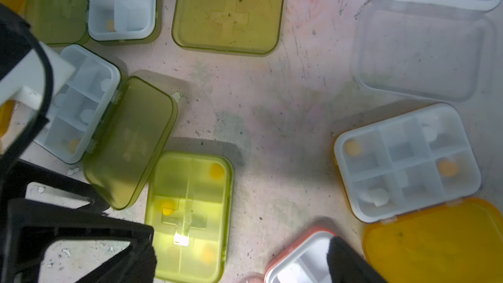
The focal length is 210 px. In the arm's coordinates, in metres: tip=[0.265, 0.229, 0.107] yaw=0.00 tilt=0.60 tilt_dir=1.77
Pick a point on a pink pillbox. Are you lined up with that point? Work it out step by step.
Pink pillbox: at (297, 277)
Spot straight below the gripper: (250, 199)
Gap right in the picture: about 0.037 m
Gap up in the picture: about -0.051 m
Picture right, in the arm's axes = (cos(yaw), sin(yaw)) = (cos(0.00), sin(0.00)) = (1.000, 0.000)
Picture up, in the arm's axes = (-sin(yaw), cos(yaw)) = (0.000, 1.000)
Move = gap right * picture right + gap up * picture up = 0.037 * (1.000, 0.000) + (-0.051) * (0.000, 1.000) = (0.037, -0.051) m
New position = tip + move = (0.265, 0.229) + (0.037, -0.051) = (0.302, 0.178) m
Distance to move = sqrt(0.037^2 + (-0.051)^2) = 0.063 m
Lined up (within 0.02 m)? 0.063 >= 0.02, so no
